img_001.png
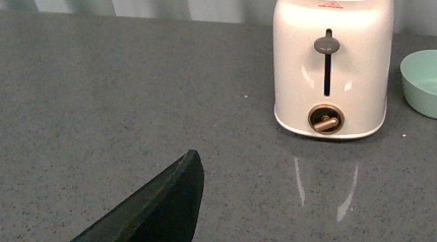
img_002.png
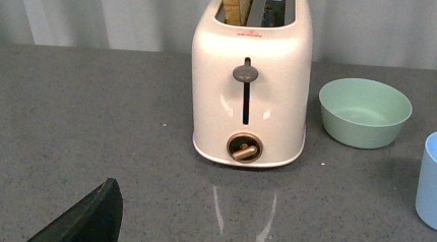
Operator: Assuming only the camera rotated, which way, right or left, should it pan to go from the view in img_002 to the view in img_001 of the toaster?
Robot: Left.
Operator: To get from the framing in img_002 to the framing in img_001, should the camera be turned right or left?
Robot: Left.
